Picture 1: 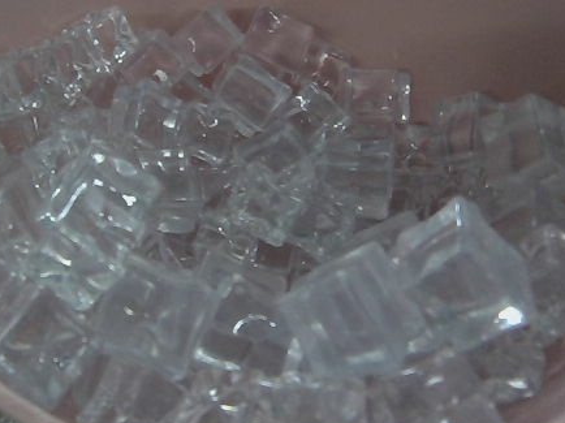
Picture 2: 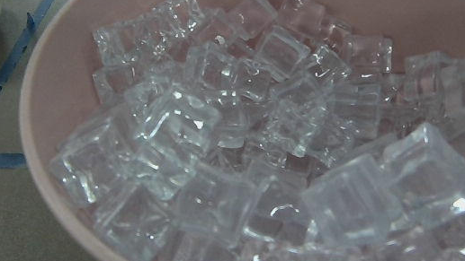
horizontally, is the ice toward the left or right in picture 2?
right
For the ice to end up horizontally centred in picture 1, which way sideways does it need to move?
left
